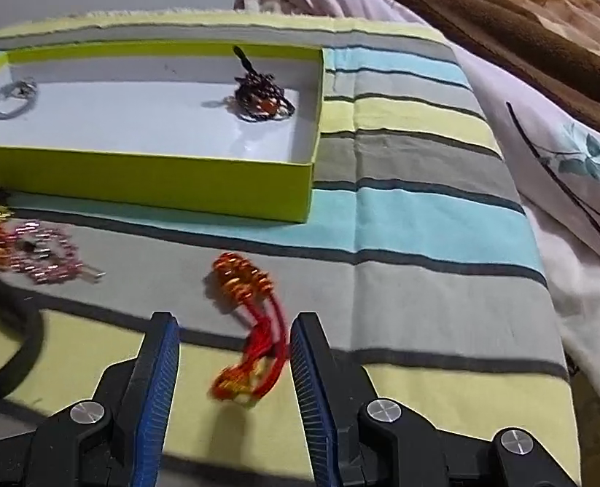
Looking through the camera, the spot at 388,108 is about 11.7 inches away.
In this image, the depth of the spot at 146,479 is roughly 2.8 inches.
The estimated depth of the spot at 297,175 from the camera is 7.8 inches.
